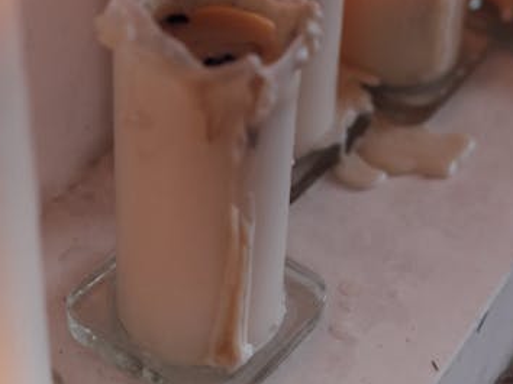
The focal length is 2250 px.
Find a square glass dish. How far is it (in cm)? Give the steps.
Location: (194, 378)
Edge pixels: (70, 332), (296, 344)
Size in the image = √((296 - 70)² + (344 - 332)²) = 226 px
Actual size ≈ 9.4 cm
Distance = focal length · actual size / size in the image = 2250 · 9.4 / 226 = 93.6 cm
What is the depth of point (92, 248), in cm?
97.6
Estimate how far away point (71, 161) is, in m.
1.006
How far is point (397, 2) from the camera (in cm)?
105.0
